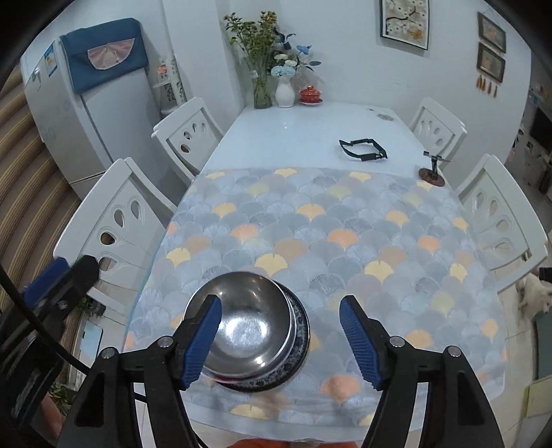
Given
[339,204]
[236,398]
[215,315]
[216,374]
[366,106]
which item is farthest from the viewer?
[366,106]

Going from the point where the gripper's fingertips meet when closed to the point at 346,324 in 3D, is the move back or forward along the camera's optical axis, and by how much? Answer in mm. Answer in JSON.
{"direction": "back", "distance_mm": 21}

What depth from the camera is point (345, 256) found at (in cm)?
36.8

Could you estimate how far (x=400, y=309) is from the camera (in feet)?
0.977

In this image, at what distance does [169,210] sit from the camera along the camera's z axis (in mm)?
587

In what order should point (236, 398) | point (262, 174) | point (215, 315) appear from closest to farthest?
point (215, 315) < point (236, 398) < point (262, 174)

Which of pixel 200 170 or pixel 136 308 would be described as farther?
pixel 200 170

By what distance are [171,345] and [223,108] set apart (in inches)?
40.99

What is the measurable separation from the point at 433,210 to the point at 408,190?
82 mm

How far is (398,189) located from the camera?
45.9 cm

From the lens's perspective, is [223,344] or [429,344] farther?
[429,344]

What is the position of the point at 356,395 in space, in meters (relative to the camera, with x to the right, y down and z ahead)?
(0.113, 0.216, 0.233)

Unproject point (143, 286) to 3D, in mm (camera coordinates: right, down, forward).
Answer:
(-275, 86, 365)

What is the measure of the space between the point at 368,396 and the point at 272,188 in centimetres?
46.3

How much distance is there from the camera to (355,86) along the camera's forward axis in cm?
80.3

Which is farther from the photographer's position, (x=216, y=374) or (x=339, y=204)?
(x=339, y=204)

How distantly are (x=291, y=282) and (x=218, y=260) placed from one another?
142 mm

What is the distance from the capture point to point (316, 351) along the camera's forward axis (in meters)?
0.280

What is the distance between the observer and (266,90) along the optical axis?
829 mm

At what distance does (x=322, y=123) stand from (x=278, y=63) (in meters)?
0.383

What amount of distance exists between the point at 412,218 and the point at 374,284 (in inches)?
7.88

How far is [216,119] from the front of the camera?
874mm

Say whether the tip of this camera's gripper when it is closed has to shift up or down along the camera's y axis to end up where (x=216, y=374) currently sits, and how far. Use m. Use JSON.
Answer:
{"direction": "down", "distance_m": 0.091}

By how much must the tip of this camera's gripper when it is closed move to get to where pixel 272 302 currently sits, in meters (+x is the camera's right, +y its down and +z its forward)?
(-0.007, 0.024, 0.089)

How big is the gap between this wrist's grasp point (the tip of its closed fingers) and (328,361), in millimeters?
205

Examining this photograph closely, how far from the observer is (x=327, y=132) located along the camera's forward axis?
677 millimetres

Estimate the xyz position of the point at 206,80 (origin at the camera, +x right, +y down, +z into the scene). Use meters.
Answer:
(-0.323, -0.742, 0.703)
